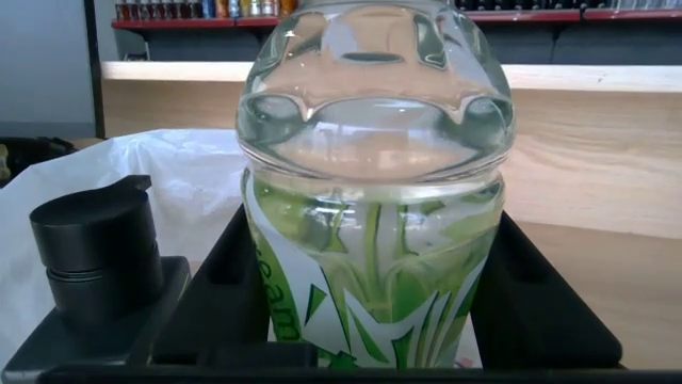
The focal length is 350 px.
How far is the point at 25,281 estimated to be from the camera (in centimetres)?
17.0

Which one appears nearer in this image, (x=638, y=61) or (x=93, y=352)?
(x=93, y=352)

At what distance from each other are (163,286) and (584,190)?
469 millimetres

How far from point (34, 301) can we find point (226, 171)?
0.458ft

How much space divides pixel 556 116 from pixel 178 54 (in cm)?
191.9

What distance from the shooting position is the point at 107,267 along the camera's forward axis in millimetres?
105

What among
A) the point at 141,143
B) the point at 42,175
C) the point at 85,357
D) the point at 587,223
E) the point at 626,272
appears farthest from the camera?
the point at 587,223

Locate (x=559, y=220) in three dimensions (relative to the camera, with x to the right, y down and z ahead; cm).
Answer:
(27.9, 3.2, 44.0)

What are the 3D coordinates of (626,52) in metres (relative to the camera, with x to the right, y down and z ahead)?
(1.237, -0.616, 1.495)

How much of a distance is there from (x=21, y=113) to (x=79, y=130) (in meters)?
0.068

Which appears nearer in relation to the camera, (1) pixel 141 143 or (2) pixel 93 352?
(2) pixel 93 352

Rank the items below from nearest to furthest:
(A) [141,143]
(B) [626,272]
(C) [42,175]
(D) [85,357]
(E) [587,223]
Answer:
(D) [85,357]
(C) [42,175]
(A) [141,143]
(B) [626,272]
(E) [587,223]

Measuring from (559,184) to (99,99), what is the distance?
55.2 centimetres

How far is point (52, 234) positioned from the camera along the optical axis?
97 mm

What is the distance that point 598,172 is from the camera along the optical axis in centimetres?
41.1

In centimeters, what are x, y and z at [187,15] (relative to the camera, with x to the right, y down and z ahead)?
(-72.9, -86.2, 166.5)

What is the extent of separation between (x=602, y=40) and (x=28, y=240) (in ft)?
6.500

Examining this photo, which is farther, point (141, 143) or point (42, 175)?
point (141, 143)

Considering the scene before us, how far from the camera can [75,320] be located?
0.353 ft

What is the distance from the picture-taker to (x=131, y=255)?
0.110 metres

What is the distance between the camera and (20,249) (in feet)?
0.574

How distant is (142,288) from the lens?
0.115 meters

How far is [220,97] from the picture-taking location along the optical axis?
0.498 meters
